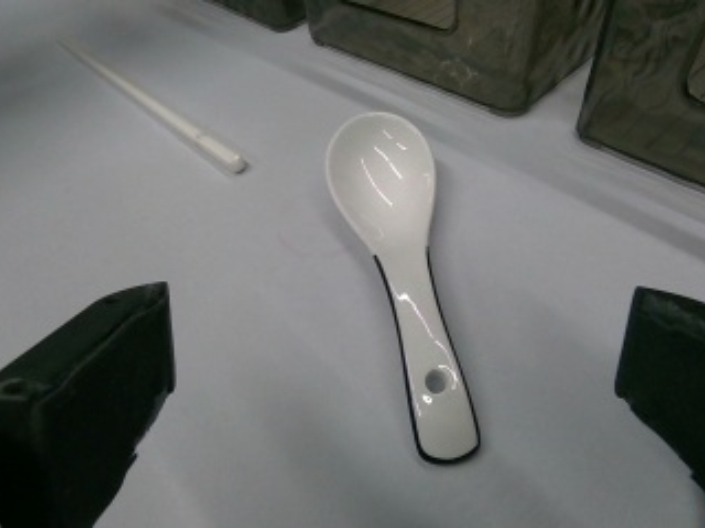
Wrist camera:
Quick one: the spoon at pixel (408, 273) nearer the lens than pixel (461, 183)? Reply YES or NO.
YES
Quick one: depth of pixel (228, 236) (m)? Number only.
0.196
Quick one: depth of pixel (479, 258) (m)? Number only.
0.170
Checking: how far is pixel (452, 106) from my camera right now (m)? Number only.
0.231
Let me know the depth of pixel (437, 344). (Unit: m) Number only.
0.147
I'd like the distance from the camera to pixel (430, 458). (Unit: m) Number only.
0.129
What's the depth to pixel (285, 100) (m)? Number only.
0.256
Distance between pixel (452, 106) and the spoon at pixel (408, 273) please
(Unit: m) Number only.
0.105
